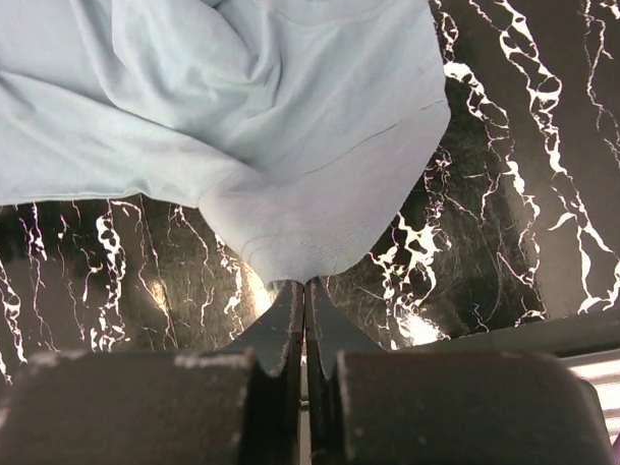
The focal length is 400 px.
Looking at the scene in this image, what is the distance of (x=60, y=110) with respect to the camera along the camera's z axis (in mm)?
389

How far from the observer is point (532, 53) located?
0.335 metres

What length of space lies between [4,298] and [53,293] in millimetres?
72

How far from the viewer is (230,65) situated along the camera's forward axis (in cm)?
34.7

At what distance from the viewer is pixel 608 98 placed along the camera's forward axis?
0.325 metres

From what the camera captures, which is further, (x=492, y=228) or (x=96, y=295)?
(x=96, y=295)

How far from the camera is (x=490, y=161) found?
347mm

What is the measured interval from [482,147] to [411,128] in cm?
6.5

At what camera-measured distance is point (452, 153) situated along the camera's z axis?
354mm

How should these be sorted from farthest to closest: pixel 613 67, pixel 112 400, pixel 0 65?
pixel 0 65, pixel 613 67, pixel 112 400

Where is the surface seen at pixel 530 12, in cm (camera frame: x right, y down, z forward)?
(18.7, -18.6, 33.4)

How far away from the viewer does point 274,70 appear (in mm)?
358

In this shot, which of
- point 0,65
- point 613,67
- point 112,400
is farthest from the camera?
point 0,65

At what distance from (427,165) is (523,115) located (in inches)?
3.54

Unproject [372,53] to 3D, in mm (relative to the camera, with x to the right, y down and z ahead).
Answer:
(54, -156, 346)

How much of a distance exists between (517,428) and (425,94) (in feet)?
1.145

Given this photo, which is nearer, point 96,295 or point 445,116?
point 445,116

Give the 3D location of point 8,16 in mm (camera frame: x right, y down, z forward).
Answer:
(-323, -231, 421)

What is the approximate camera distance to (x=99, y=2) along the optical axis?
39.9 centimetres

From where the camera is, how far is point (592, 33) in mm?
325

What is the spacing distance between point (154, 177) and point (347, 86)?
0.196 m

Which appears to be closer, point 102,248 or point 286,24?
point 286,24

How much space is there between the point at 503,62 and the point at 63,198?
44.7cm
